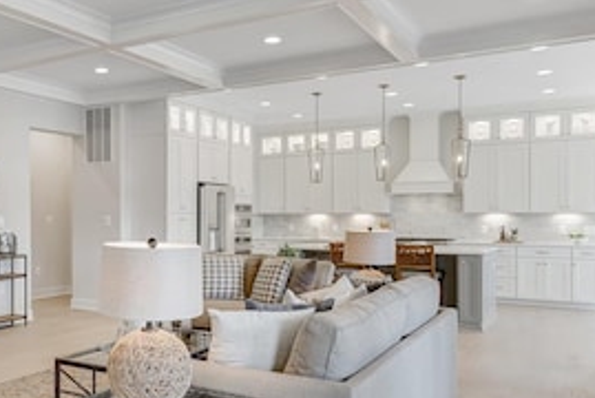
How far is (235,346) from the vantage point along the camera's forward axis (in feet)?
8.20

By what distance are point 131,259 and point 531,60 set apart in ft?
19.4

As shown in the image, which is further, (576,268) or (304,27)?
(576,268)

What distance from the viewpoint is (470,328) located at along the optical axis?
7140mm

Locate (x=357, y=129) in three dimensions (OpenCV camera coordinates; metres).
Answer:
(0.87, -1.11, 10.37)

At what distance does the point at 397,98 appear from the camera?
28.8ft

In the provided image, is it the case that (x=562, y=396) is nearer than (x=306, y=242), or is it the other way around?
(x=562, y=396)

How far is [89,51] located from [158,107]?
2.30 metres

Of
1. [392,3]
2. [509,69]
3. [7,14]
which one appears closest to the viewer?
[7,14]

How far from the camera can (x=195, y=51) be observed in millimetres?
6117

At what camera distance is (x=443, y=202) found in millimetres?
9945

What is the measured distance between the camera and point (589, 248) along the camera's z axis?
8.84m

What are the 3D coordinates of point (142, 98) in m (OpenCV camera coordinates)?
(-1.93, -1.24, 7.41)

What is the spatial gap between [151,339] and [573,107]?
8.23 meters

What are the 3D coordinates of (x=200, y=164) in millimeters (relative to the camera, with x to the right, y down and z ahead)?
(-1386, -470, 8438)

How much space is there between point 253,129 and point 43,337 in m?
5.69

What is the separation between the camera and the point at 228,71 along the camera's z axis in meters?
6.92

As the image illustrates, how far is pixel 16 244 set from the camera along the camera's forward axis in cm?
661

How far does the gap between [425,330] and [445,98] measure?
5.95 m

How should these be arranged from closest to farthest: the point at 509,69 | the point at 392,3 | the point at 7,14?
the point at 7,14
the point at 392,3
the point at 509,69

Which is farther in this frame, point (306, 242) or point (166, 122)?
point (306, 242)

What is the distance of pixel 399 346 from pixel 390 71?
4.91 m

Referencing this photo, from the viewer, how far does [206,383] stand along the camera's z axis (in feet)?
7.92
